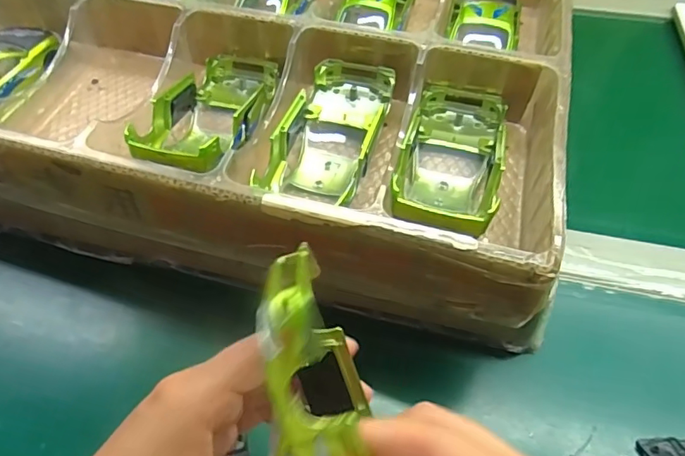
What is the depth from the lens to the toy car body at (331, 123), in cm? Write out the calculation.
Opposite edges: (349, 63), (300, 195)
Actual size parallel to the image plane ≈ 8.7 cm
Size in the image = √((349 − 300)² + (195 − 63)²) = 141 px
Focal length ≈ 510 px
Distance = focal length × actual size ÷ size in the image = 510 × 8.7 ÷ 141 = 31.5 cm
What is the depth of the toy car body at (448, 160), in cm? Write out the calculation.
Opposite edges: (469, 88), (435, 227)
Actual size parallel to the image plane ≈ 8.6 cm
Size in the image = √((469 − 435)² + (227 − 88)²) = 143 px
Distance = focal length × actual size ÷ size in the image = 510 × 8.6 ÷ 143 = 30.7 cm
